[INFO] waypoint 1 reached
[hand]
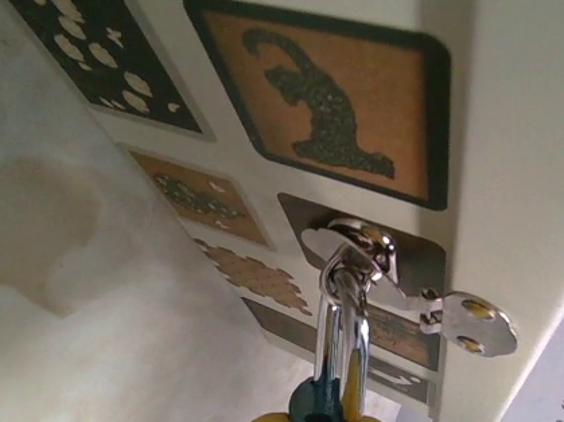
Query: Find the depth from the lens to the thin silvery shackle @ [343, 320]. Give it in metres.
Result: 0.088
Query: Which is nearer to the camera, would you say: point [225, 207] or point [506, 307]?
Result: point [506, 307]
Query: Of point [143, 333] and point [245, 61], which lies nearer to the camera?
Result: point [245, 61]
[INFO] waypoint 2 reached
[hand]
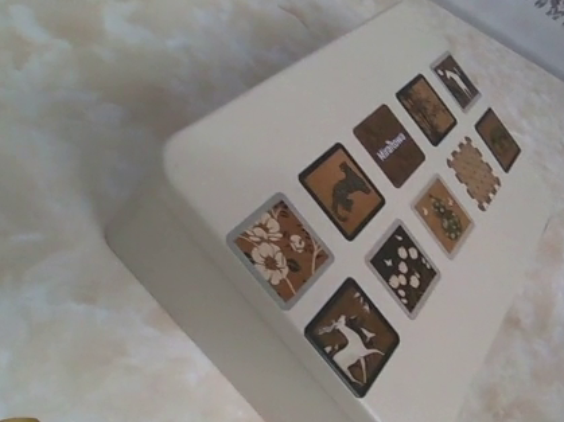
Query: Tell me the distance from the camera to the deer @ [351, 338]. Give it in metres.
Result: 0.221
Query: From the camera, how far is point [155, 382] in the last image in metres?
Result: 0.254
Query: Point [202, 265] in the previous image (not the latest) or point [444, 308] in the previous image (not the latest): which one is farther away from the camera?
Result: point [202, 265] in the previous image (not the latest)
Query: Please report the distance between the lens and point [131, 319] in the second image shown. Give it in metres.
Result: 0.260
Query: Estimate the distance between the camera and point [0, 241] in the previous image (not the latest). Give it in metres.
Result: 0.089
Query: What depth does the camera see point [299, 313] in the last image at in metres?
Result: 0.212
